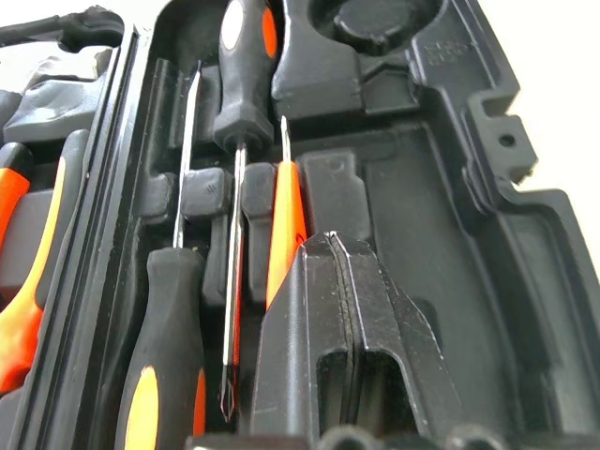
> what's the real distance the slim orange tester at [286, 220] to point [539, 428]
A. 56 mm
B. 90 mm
B.
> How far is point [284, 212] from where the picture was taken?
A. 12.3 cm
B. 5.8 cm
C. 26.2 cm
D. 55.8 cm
A.
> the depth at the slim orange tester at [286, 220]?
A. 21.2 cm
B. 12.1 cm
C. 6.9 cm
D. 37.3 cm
B.
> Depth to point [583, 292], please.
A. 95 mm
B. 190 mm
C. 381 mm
A.
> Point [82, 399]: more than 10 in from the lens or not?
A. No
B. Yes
A.
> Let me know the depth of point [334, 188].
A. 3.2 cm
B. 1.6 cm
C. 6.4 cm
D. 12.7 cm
D.
